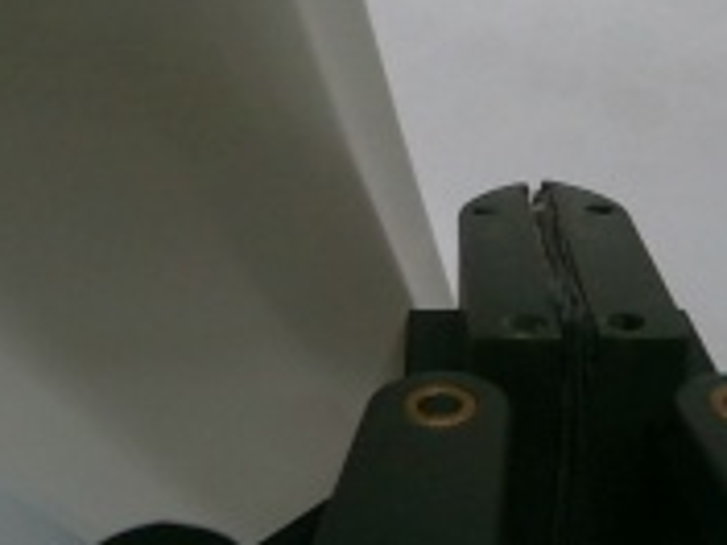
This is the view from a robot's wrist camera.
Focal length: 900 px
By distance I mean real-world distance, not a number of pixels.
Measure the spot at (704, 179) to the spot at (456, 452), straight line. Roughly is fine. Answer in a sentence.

They're about 0.11 meters apart.

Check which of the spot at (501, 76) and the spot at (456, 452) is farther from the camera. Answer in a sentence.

I think the spot at (501, 76).

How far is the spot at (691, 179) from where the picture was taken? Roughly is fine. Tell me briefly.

Approximately 0.16 meters.

